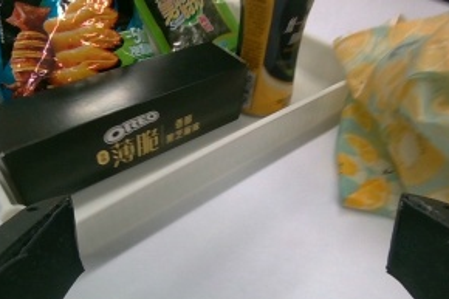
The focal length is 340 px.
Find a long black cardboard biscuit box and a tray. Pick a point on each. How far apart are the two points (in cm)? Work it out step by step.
Long black cardboard biscuit box: at (68, 135), depth ≈ 20.1 cm
Tray: at (127, 205), depth ≈ 19.9 cm
Offset in the image plane ≈ 5.5 cm
Depth offset = 20.1 − 19.9 = 0.2 cm
Distance = √(offset in the image plane² + depth offset²) = √(5.5² + 0.2²) = 5.5 cm
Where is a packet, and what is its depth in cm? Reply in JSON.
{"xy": [41, 42], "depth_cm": 23.7}
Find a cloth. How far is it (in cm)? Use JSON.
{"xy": [432, 137], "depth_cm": 18.8}
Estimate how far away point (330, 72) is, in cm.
33.5
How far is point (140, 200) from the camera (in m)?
0.205
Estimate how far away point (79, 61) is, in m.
0.249
